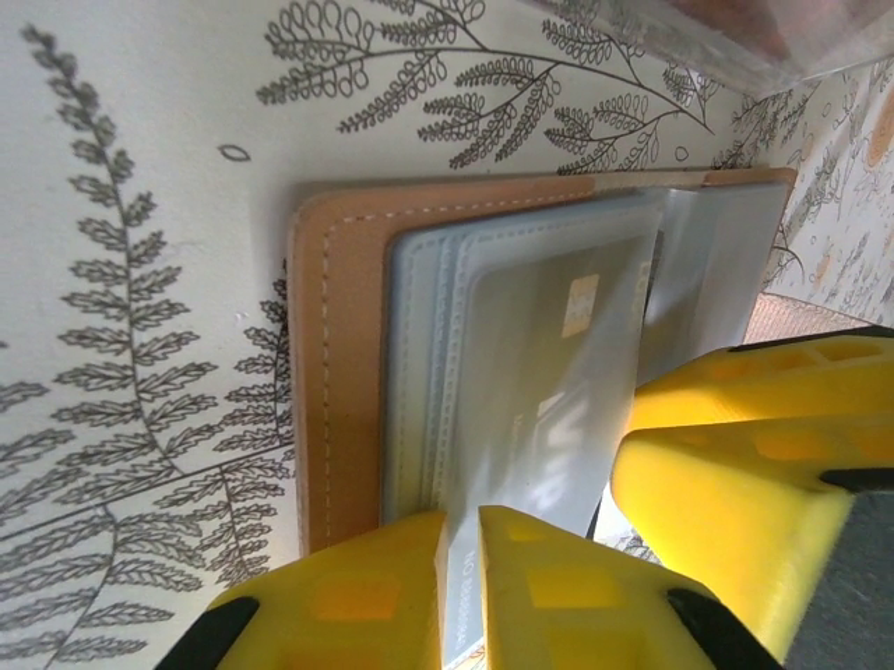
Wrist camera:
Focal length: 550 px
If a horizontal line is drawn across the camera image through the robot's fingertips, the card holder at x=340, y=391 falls above it.
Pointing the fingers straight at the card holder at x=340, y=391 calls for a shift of 1.7 cm left and 3.3 cm up.
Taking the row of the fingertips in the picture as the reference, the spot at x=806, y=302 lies above it.
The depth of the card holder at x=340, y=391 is 7.3 cm.
